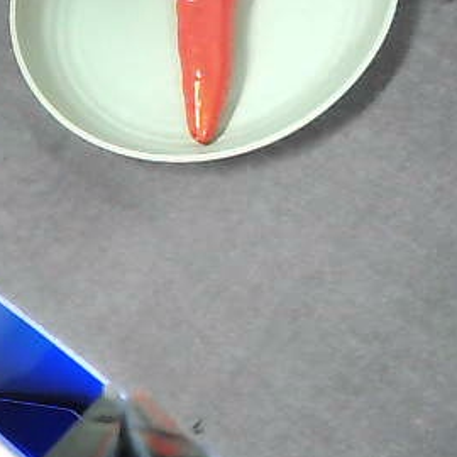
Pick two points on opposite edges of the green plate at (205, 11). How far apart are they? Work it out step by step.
Actual size ≈ 19.5 cm
Opposite edges: (9, 17), (396, 6)
Size in the image = √((396 - 9)² + (17 - 6)²) = 387 px
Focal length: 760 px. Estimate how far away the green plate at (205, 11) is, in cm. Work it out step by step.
Depth = focal length · actual size / size in the image = 760 · 19.5 / 387 = 38.3 cm
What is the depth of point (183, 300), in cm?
36.7
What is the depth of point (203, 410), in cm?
34.9
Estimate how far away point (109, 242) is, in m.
0.384
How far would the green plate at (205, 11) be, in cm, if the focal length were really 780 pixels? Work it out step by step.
Depth = focal length · actual size / size in the image = 780 · 19.5 / 387 = 39.3 cm
